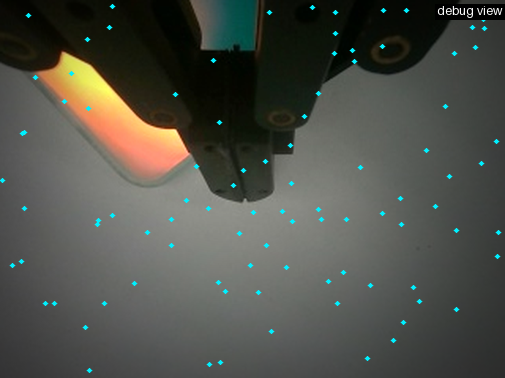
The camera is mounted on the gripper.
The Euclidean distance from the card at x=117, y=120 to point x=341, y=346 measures 12.1 cm.
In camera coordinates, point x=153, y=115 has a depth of 7.2 cm.
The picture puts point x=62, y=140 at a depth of 12.5 cm.
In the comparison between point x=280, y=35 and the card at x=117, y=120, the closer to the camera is point x=280, y=35.
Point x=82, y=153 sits 12.6 cm from the camera.
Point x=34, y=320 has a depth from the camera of 14.0 cm.
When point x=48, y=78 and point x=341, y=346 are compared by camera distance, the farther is point x=341, y=346.
